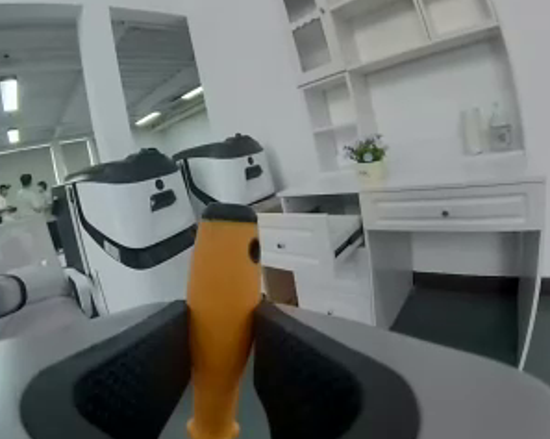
**distance camera the orange screwdriver at (225, 288)
(A) 1 centimeter
(B) 3 centimeters
(C) 5 centimeters
(D) 10 centimeters**
(D)

**The spot at (171, 102) vs the spot at (395, 23), which is nearer the lens?
(A) the spot at (395, 23)
(B) the spot at (171, 102)**
(A)

**i need the depth for the spot at (362, 47)
(A) 135 centimeters
(B) 73 centimeters**
(A)

**Kindly provide the distance between the orange screwdriver at (225, 288) and the spot at (362, 47).
(A) 165 centimeters
(B) 584 centimeters
(C) 310 centimeters
(D) 87 centimeters**
(A)

